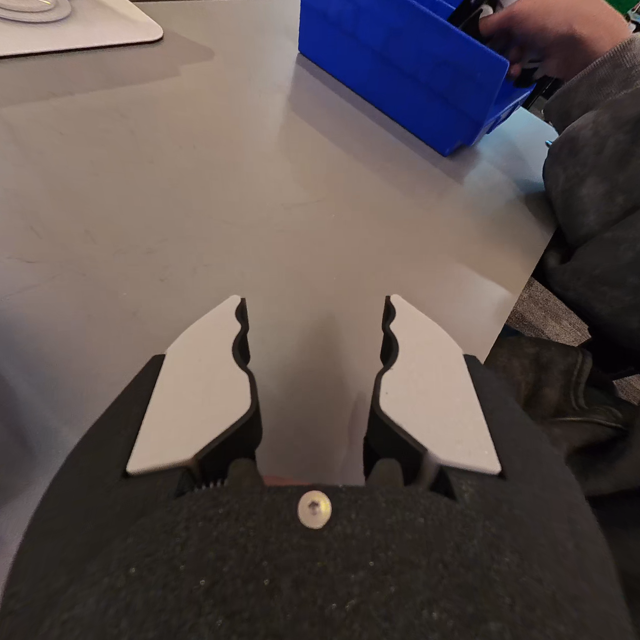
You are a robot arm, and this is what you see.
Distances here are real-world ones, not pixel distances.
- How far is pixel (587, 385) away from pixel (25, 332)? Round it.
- About 51 cm.
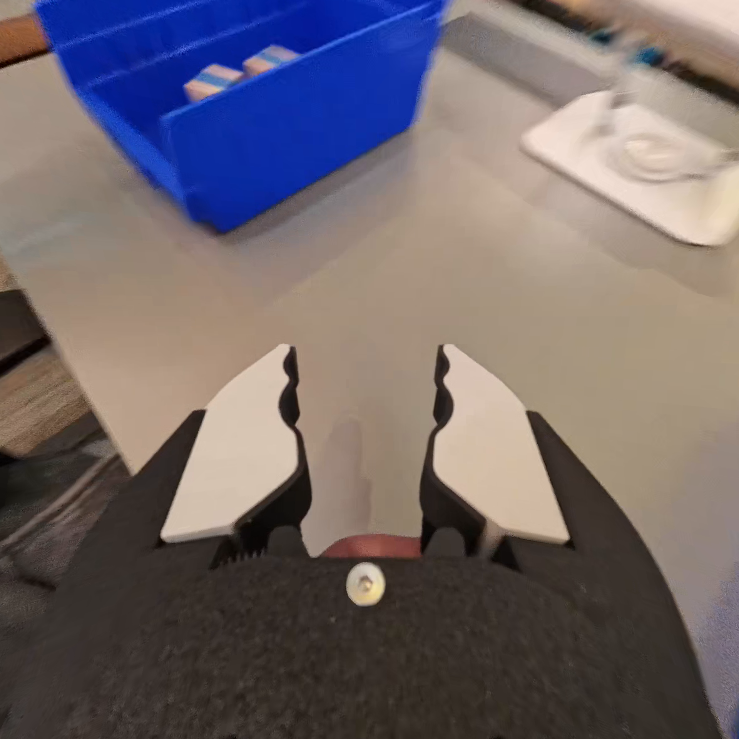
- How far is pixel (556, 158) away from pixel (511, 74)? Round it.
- About 18 cm.
